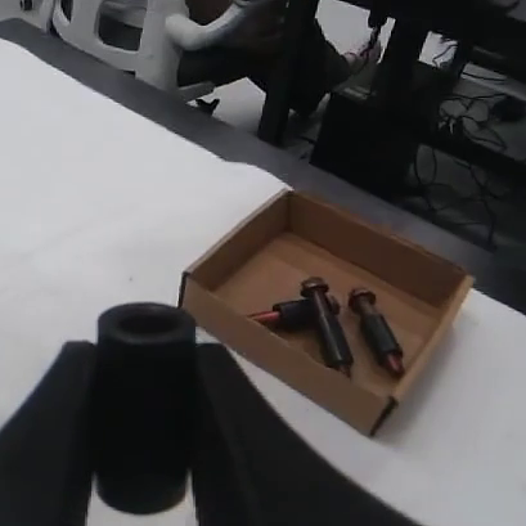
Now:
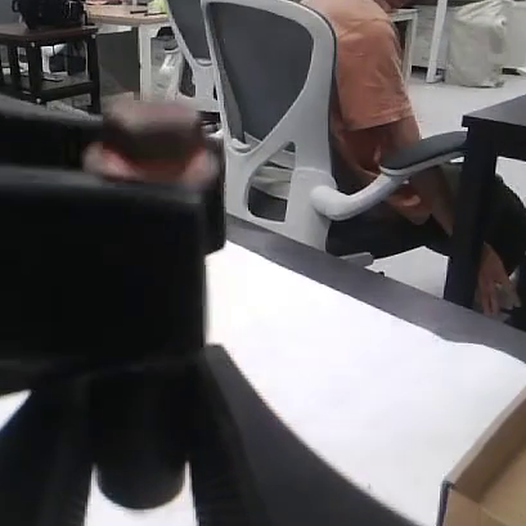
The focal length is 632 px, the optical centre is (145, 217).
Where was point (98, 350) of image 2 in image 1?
moved
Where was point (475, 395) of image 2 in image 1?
[234, 206]
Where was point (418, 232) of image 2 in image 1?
[245, 65]
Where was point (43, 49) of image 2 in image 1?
out of view
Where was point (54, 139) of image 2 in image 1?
moved
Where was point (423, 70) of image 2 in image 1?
out of view
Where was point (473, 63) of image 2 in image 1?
out of view
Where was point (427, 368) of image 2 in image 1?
[202, 183]
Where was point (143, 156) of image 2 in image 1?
moved
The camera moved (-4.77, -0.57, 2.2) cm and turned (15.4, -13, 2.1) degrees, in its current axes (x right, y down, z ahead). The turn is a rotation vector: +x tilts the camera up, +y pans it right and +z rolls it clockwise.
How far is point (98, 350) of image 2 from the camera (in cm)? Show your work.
Same point in image 1: it moved, so can't triangulate
Depth ≈ 8.5 cm
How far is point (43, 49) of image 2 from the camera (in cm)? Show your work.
Same point in image 1: out of view, so can't triangulate
Depth ≈ 205.4 cm
